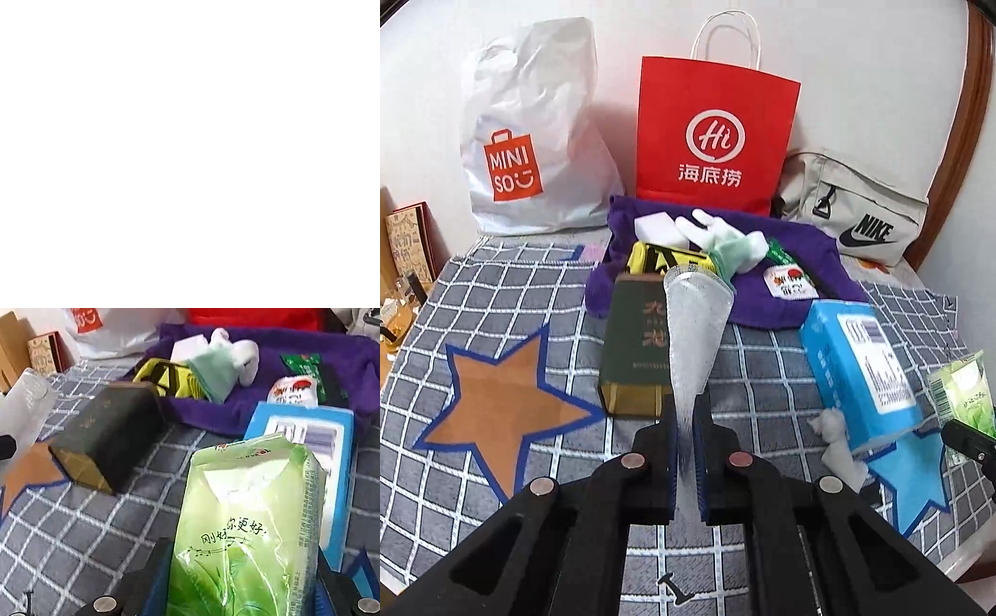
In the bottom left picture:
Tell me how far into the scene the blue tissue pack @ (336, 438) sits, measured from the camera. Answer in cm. About 21.8 cm.
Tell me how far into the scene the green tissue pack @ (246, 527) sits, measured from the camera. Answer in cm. About 9.8 cm.
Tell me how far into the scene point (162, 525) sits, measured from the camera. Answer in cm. About 27.7 cm.
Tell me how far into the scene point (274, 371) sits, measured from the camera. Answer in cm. About 39.4 cm.
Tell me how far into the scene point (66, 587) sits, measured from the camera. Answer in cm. About 25.3 cm.
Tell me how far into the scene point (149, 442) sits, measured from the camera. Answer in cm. About 35.1 cm.
